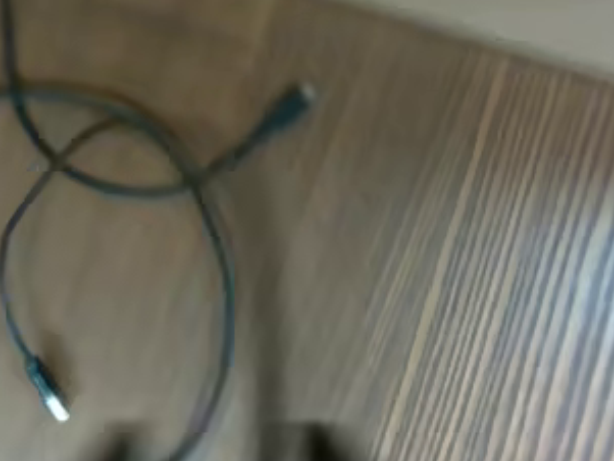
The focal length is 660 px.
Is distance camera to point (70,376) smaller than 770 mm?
yes

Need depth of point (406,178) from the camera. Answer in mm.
around 343 mm

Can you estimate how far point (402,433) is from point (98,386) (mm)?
around 155 mm

